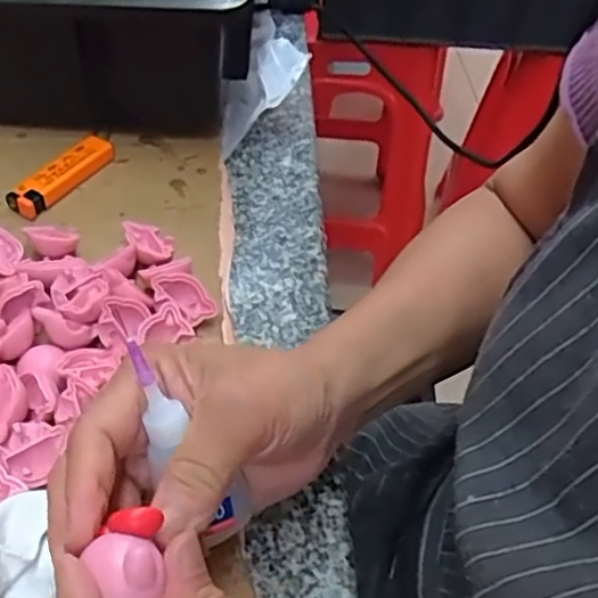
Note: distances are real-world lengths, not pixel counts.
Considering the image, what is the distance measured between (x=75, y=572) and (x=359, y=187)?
172.0 centimetres

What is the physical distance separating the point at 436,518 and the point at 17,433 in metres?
0.216

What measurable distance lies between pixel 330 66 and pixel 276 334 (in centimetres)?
99.2

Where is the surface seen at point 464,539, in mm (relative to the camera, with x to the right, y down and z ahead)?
(56, 83, 250)

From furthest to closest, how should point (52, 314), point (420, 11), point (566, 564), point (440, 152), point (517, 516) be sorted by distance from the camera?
point (440, 152)
point (420, 11)
point (52, 314)
point (517, 516)
point (566, 564)

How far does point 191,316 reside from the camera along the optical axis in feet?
1.231

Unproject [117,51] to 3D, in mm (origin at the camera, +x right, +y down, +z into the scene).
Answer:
(-114, -154, 437)

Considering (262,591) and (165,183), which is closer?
(262,591)

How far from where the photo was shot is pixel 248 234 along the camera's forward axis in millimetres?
445

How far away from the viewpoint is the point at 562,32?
4.054 ft

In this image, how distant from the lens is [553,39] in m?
1.237

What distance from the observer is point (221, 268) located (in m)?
0.416

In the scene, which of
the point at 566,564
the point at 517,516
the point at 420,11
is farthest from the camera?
the point at 420,11

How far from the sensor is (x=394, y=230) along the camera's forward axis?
146.1 cm

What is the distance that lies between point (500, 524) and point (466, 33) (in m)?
1.146

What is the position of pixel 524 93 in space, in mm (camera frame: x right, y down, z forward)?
(387, -358, 1364)

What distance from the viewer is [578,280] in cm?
26.0

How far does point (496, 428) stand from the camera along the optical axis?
0.900ft

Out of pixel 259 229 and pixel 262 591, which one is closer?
pixel 262 591

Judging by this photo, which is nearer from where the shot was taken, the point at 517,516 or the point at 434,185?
the point at 517,516

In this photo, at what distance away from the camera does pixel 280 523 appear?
304mm

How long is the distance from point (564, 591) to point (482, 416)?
7.9cm

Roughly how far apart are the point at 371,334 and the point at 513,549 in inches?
4.43
